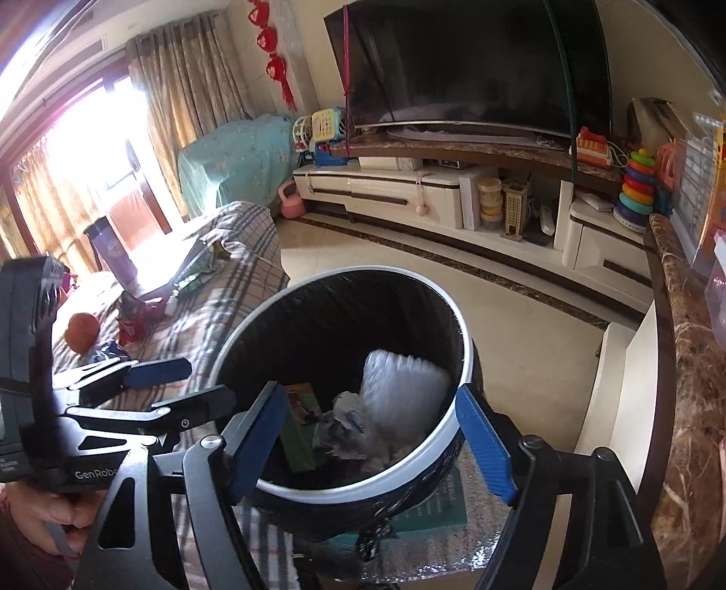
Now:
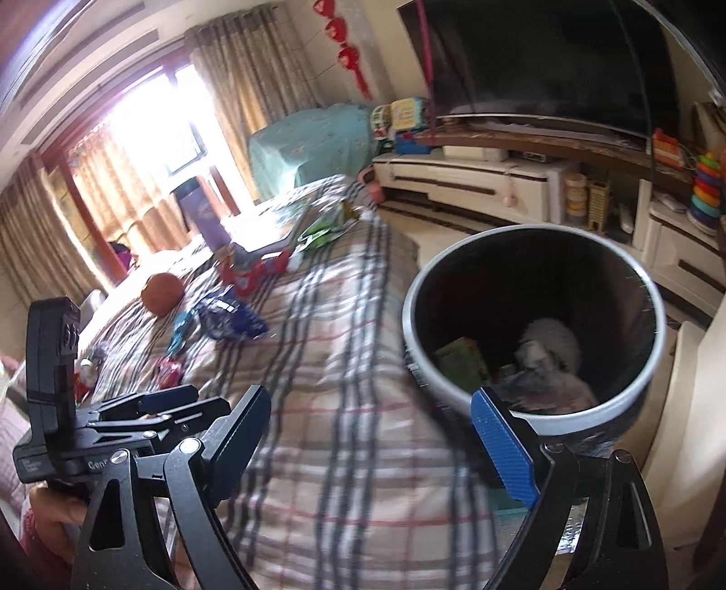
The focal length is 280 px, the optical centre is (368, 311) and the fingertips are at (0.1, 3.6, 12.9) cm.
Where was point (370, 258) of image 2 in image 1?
[221, 305]
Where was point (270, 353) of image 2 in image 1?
[143, 397]
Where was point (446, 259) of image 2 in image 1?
[268, 310]
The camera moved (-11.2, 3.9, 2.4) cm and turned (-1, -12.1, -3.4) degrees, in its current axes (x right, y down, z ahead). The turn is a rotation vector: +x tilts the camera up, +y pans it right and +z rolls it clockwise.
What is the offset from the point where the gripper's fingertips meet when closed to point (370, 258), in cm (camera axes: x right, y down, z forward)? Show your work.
In image 1: (221, 305)
Lens distortion: too large to triangulate
Depth ~ 31.9 cm
Right of the camera ~ 0.2 cm
Down from the camera ~ -6.2 cm
From the fingertips = (right, down, depth) - fingertips = (0.2, -6.2, 31.9) - (0.1, 3.6, 12.9) = (0.1, -9.8, 19.0) cm
Between the fingers? no
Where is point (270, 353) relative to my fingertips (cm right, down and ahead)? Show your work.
In image 1: (143, 397)
Lens distortion: too large to triangulate
Depth ~ 25.9 cm
Right of the camera ~ -9.6 cm
Down from the camera ~ 4.1 cm
From the fingertips = (right, down, depth) - fingertips = (-9.6, 4.1, 25.9) - (0.1, 3.6, 12.9) = (-9.7, 0.5, 13.0) cm
Between the fingers? no
